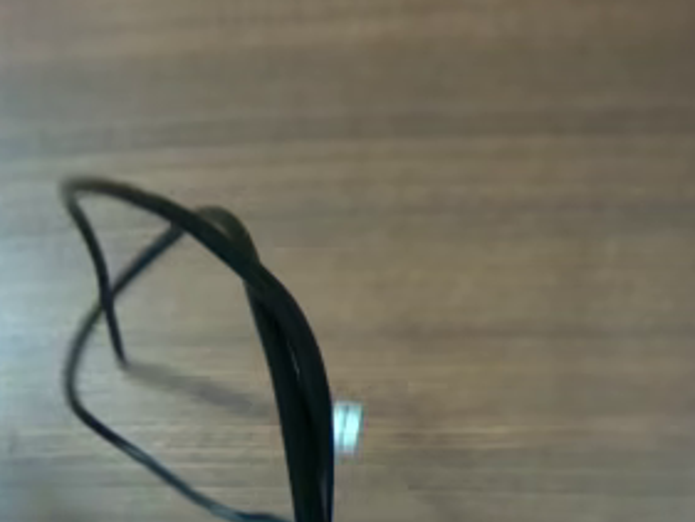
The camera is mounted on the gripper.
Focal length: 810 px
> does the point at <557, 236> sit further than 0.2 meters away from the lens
Yes
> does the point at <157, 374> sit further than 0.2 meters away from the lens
Yes
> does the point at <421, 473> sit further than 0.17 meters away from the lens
Yes
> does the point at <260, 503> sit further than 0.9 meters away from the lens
No
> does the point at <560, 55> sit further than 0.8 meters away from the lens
No
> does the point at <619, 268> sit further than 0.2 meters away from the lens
Yes
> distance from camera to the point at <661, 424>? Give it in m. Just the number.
0.367
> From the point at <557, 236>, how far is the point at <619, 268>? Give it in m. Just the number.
0.032
